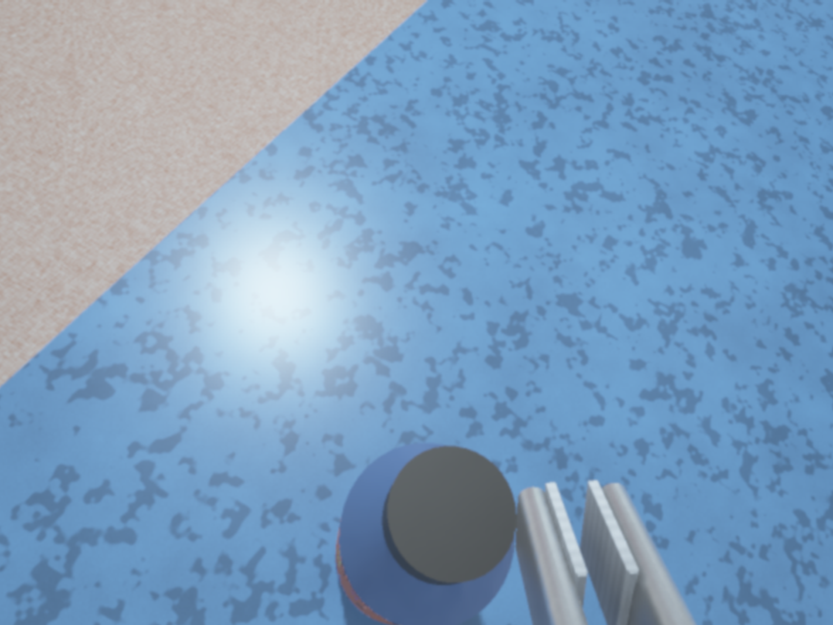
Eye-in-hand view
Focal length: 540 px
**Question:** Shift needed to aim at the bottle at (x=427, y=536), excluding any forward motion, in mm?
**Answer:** left 29 millimeters and down 8 millimeters

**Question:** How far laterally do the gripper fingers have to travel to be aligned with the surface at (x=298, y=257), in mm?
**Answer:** left 88 millimeters

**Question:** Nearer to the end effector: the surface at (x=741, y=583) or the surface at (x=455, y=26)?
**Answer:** the surface at (x=741, y=583)

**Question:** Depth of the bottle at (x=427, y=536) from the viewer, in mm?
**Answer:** 120 millimeters

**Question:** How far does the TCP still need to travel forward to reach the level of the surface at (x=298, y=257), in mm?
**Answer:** 175 millimeters

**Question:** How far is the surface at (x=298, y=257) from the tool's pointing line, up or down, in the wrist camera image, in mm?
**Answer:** up 3 millimeters

